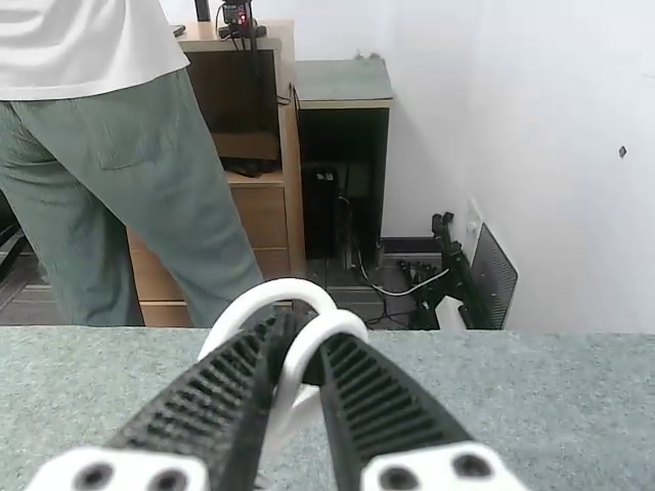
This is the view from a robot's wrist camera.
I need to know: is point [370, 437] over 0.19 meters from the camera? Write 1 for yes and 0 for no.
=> 0
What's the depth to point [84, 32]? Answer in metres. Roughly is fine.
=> 0.57
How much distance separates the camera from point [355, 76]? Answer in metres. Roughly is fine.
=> 1.38
